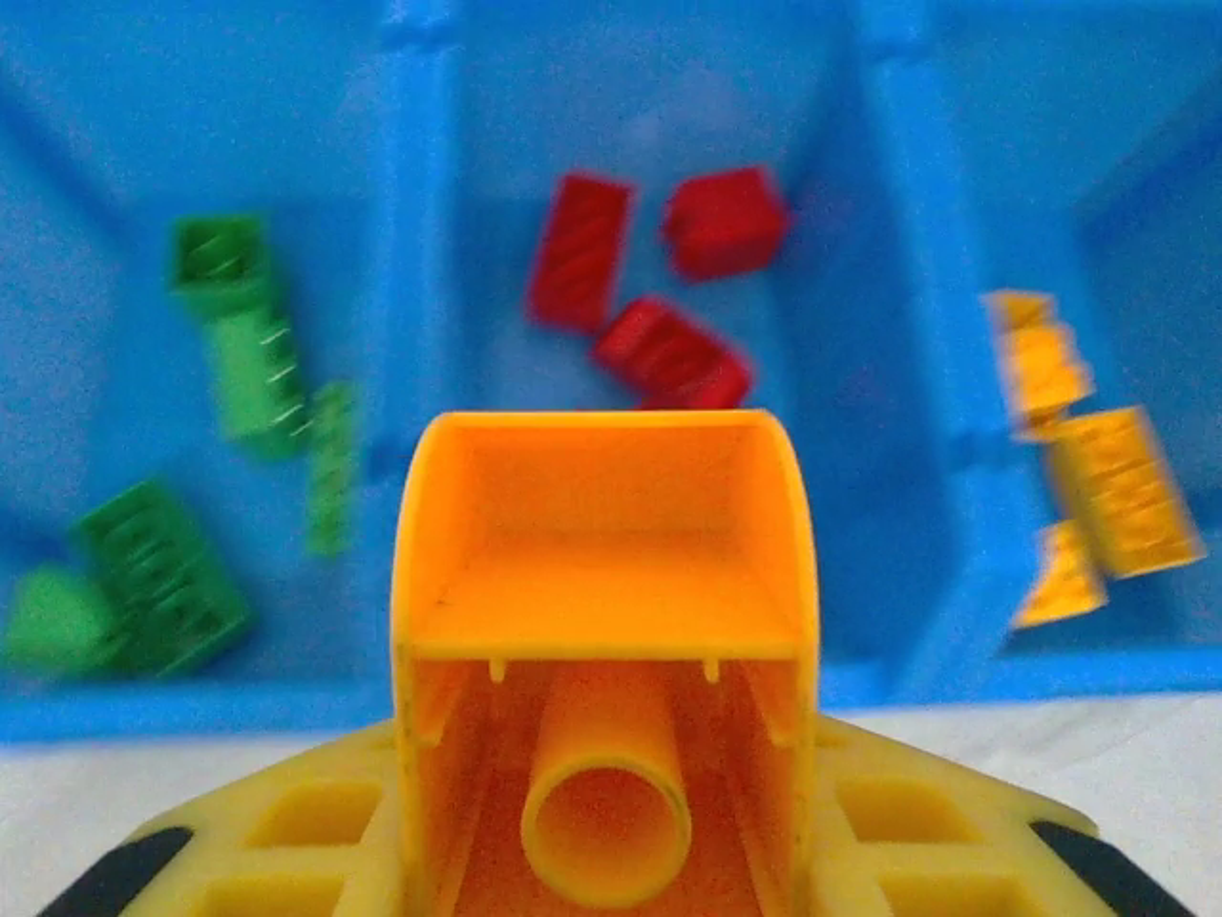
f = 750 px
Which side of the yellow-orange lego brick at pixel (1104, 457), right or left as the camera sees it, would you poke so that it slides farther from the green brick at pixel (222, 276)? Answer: Left.
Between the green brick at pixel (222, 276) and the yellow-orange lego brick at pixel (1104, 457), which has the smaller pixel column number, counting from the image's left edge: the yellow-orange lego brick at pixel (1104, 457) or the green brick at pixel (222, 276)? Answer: The green brick.
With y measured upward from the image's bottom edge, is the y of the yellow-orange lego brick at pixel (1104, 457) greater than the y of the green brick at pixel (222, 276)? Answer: No.
